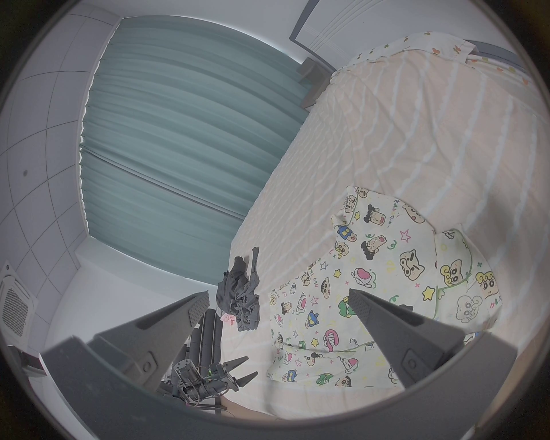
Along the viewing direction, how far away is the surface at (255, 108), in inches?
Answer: approx. 46.4 inches
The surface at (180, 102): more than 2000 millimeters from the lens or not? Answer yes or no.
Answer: no
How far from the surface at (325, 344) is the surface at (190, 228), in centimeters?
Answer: approx. 193.1 centimeters
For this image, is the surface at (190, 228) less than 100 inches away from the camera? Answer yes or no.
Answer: yes
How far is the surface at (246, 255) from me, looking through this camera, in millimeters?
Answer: approx. 1058 millimeters
